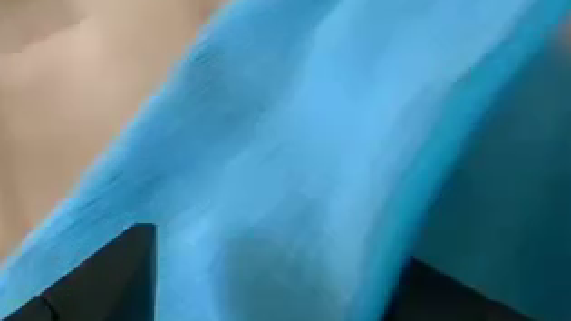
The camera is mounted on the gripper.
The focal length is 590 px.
Estimate how far from the lens point (464, 265) is. In meters, please.
Approx. 0.144 meters
How far does the camera sit from point (341, 285), in meters?
Approx. 0.102 meters
Estimate how far from the lens point (11, 19) is. In meters, please.
Approx. 0.208 meters
Give me the difference in range between point (8, 49) and point (48, 205), the first being farther. In meters, please.
Approx. 0.036 meters
